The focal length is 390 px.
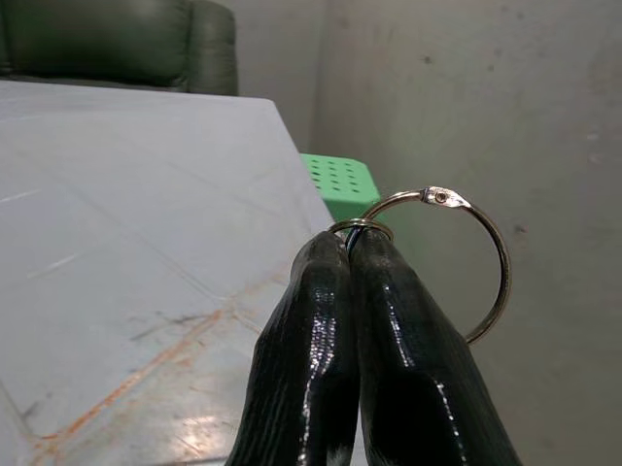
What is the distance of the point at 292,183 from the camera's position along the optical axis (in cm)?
43.7

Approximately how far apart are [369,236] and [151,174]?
37.1 cm

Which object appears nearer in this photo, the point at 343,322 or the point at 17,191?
the point at 343,322

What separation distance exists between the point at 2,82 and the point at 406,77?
0.83 m

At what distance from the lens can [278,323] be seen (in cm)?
6.9

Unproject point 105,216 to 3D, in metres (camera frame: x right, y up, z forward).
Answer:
(-0.172, 0.007, 0.326)

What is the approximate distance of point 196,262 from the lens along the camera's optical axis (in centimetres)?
28.4

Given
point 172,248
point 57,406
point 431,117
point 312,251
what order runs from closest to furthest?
1. point 312,251
2. point 57,406
3. point 172,248
4. point 431,117

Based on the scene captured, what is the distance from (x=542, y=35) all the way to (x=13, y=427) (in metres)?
0.65

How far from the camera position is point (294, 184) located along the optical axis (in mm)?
435

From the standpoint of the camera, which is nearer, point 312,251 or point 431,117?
point 312,251

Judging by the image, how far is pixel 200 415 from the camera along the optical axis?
0.18 metres

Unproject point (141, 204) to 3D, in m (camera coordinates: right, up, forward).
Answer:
(-0.154, 0.019, 0.352)

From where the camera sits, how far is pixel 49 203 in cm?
33.5

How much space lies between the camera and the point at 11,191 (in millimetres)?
345

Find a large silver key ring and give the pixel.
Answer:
(466,263)

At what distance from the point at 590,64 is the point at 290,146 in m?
0.37

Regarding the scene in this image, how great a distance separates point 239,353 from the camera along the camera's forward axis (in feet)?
0.70
